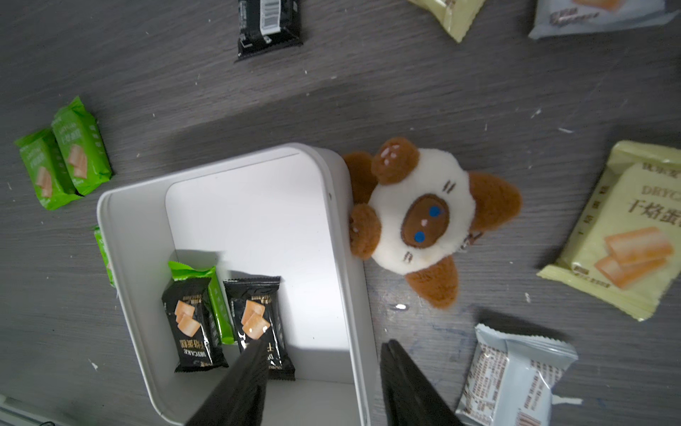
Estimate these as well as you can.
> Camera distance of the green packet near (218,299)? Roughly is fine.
22 cm
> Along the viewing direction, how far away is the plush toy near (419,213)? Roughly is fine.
13 cm
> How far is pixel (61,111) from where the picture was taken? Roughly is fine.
24 cm
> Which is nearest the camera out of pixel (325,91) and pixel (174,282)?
pixel (325,91)
